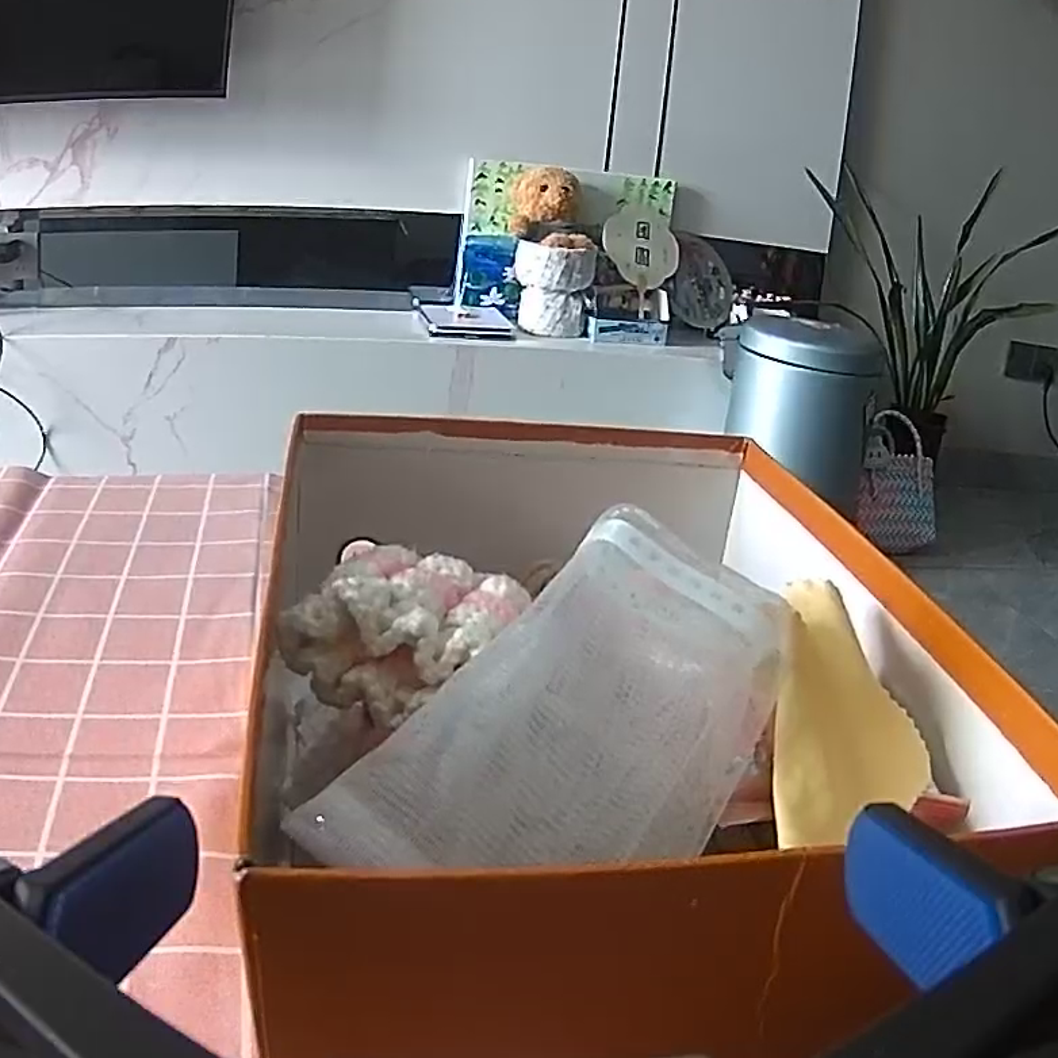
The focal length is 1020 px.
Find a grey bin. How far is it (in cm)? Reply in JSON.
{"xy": [800, 391], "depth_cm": 157.6}
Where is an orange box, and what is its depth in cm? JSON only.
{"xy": [740, 959], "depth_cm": 20.4}
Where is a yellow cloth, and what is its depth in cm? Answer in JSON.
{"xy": [846, 746], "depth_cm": 28.0}
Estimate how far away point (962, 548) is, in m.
1.906
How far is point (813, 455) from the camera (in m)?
1.612
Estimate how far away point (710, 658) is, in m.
0.281
